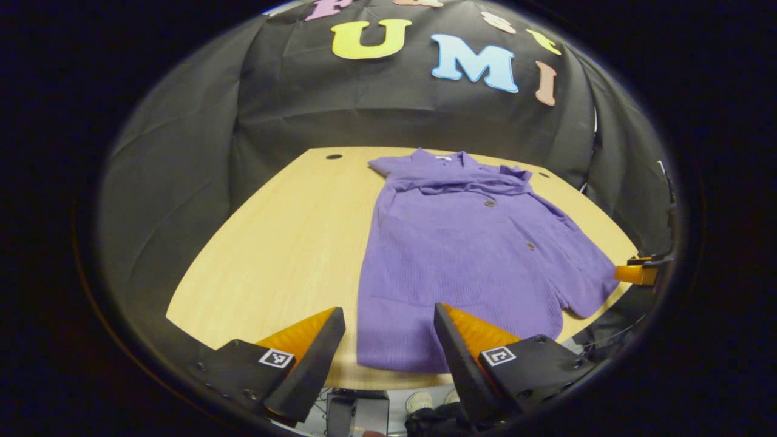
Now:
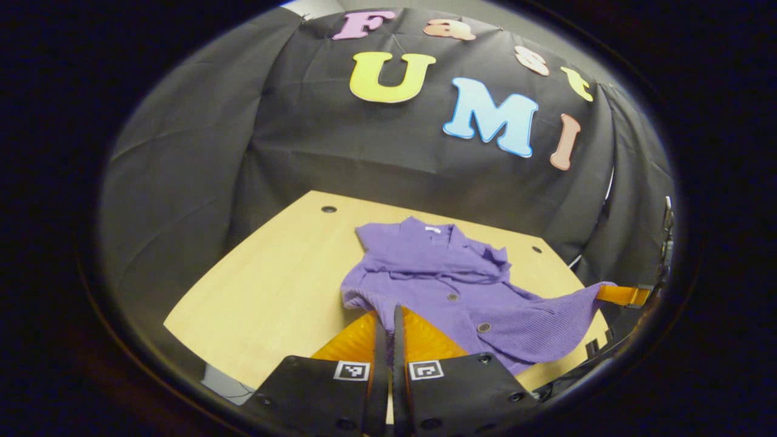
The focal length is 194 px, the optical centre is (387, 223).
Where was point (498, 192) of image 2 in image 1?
[495, 125]
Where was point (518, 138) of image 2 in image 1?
[503, 77]
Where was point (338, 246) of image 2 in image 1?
[357, 179]
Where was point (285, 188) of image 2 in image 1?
[280, 156]
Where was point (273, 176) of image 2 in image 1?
[267, 147]
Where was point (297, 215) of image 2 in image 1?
[304, 167]
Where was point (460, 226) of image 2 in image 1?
[468, 154]
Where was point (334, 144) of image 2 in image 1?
[326, 101]
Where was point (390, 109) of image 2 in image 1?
[377, 64]
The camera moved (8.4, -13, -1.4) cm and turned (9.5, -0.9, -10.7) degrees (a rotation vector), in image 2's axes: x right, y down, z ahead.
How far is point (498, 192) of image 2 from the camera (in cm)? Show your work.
Match in image 1: (495, 125)
Lens distortion: too large to triangulate
Depth ≈ 73.2 cm
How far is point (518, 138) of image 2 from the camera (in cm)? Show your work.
Match in image 1: (503, 77)
Lens distortion: too large to triangulate
Depth ≈ 58.9 cm
